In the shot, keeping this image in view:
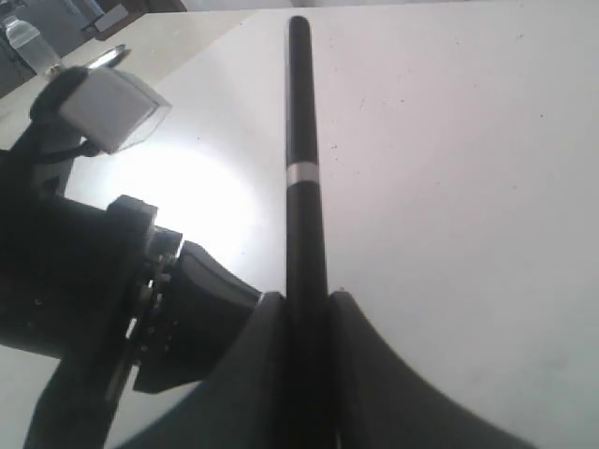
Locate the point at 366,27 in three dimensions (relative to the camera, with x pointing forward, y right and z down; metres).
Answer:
(0.512, 0.075, -0.196)

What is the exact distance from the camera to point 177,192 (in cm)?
44.0

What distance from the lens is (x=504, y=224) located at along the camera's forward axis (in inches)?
9.04

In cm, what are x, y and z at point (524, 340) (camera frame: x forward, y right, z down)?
(18.5, 9.0, 5.4)

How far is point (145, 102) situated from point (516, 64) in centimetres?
27.9

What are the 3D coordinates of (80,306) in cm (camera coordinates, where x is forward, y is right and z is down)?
(15.1, -7.1, 3.3)

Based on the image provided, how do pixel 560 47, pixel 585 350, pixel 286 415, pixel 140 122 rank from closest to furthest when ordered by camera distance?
pixel 286 415 → pixel 140 122 → pixel 585 350 → pixel 560 47

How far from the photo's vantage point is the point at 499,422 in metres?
0.17

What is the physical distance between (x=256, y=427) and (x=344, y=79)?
0.41 metres

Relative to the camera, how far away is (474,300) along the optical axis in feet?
0.68

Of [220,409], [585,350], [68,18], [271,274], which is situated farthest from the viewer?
[68,18]

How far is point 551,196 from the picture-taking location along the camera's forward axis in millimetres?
229

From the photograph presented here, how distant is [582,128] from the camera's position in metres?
0.25

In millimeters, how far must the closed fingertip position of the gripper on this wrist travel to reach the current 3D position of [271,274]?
168

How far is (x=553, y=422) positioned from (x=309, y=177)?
4.79 inches

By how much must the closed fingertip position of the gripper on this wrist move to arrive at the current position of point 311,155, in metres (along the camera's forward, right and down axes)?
(0.017, 0.002, -0.048)

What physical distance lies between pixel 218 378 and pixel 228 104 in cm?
49.9

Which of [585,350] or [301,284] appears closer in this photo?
[301,284]

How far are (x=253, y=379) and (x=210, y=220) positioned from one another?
0.30 m

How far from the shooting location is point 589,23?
0.32 meters

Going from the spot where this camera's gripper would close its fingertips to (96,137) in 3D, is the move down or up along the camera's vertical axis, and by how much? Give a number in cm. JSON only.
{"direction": "up", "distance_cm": 5.4}

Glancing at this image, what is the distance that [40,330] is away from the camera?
14.9cm

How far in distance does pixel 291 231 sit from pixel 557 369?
121 millimetres

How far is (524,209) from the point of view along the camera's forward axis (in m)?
0.23

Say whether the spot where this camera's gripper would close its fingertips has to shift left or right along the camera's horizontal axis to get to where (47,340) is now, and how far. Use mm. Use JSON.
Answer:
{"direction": "left", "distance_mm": 83}

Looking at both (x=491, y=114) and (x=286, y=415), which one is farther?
(x=491, y=114)
